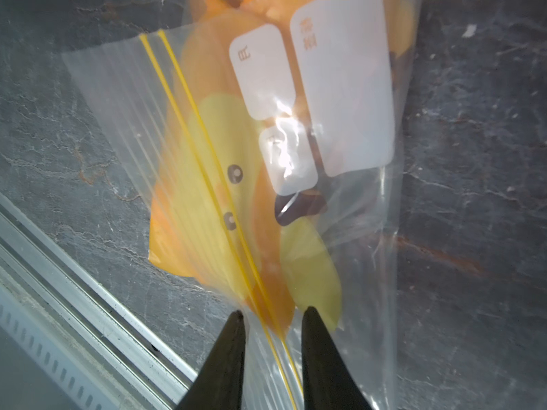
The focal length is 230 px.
depth from camera for pixel 3,299
Use millimetres.

215 millimeters

pixel 55,99 or pixel 388,384 nearer to camera

pixel 388,384

Need the farther of pixel 475,117 and pixel 442,377 from the camera.

pixel 442,377

is the camera less than 140 millimeters away from pixel 348,72
Reply YES or NO.

YES

What's the range from the camera to pixel 278,28? Use millimetres.

90 millimeters

How far is it from pixel 475,117 over to pixel 442,377? Use millimetres.

122 millimeters

Distance of pixel 278,28 relative to pixel 388,384? Use millimetres.

177 millimeters

